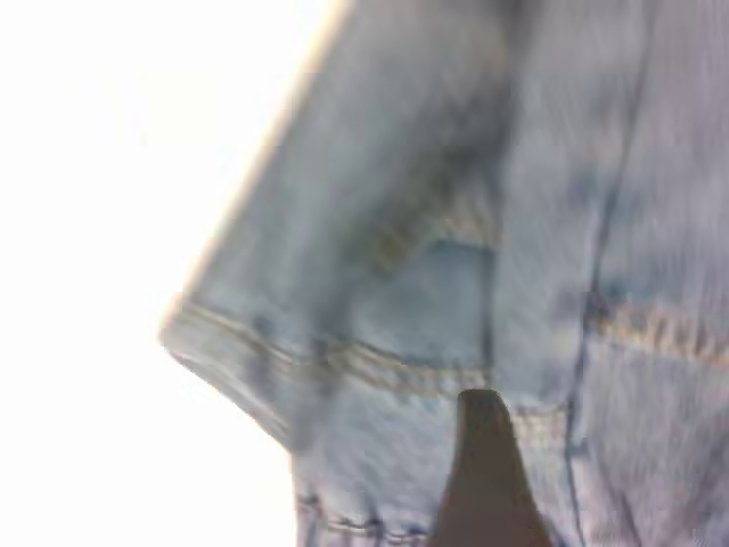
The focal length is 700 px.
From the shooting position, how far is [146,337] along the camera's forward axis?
0.919ft

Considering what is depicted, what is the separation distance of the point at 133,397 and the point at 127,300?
0.138 ft

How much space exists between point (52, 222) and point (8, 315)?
47 mm

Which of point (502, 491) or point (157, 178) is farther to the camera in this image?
point (157, 178)

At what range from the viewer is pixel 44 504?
1.027 feet

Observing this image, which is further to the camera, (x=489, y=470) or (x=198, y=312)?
(x=198, y=312)

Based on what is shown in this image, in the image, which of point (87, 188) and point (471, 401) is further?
point (87, 188)

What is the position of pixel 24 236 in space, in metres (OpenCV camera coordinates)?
(-0.136, -0.017, 0.277)

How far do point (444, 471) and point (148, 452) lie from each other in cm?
12.4

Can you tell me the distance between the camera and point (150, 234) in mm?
267

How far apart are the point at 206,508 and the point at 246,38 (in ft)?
0.627

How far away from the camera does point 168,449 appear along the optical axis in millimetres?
294

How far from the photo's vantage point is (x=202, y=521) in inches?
11.85

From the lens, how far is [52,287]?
0.281m

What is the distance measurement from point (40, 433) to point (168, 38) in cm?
17.6

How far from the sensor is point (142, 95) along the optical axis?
252 mm

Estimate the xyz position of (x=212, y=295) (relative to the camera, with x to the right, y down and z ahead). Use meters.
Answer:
(-0.061, 0.006, 0.267)

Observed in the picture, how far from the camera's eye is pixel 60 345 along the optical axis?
0.288m

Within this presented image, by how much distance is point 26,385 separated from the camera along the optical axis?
29.7 centimetres

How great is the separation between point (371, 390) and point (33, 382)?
5.71 inches

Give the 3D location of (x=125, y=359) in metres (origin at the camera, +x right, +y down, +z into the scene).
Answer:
(-0.100, 0.032, 0.285)
